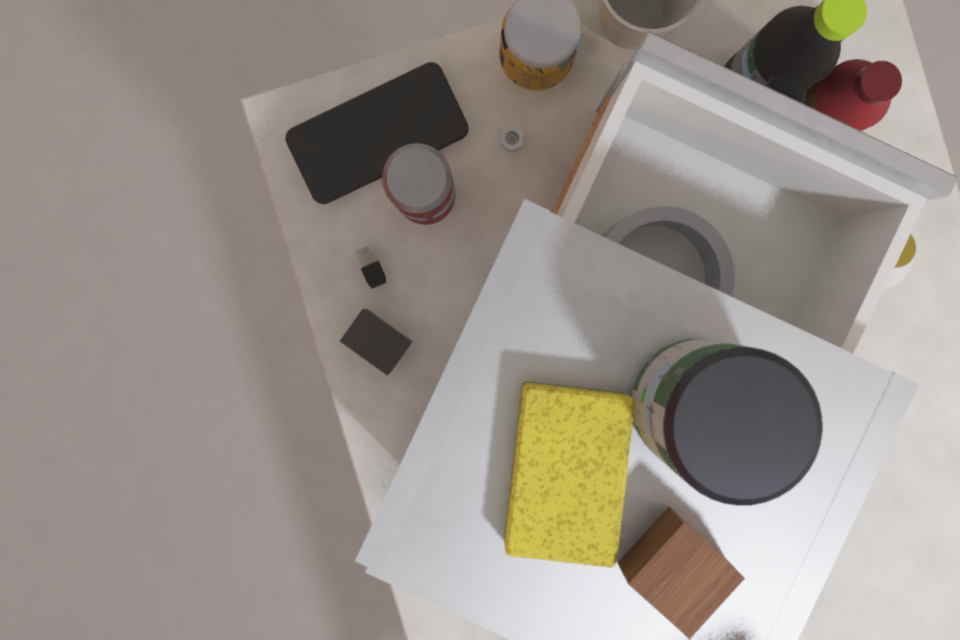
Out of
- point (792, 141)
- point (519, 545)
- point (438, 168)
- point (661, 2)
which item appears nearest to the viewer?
point (519, 545)

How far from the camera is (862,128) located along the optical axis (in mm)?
803

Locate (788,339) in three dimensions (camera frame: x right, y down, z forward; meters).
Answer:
(0.174, 0.011, 0.586)

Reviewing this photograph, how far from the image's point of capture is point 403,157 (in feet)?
2.580

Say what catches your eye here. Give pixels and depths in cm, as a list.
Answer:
- cube (679, 573): 54.5 cm
- sponge (569, 474): 55.9 cm

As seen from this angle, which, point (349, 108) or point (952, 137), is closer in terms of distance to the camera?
point (349, 108)

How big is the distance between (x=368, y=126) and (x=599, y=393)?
0.440 metres

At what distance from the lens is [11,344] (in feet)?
5.884

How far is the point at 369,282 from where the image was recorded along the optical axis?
908 millimetres

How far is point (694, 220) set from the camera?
0.694m

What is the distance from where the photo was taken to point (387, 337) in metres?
0.890

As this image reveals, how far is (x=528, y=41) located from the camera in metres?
0.823

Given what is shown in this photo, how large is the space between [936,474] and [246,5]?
135.7 cm

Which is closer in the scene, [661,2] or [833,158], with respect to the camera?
[833,158]

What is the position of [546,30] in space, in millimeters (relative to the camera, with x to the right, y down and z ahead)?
(53, -229, 823)

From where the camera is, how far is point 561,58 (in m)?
0.824

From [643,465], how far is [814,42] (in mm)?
337

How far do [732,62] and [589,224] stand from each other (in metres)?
0.241
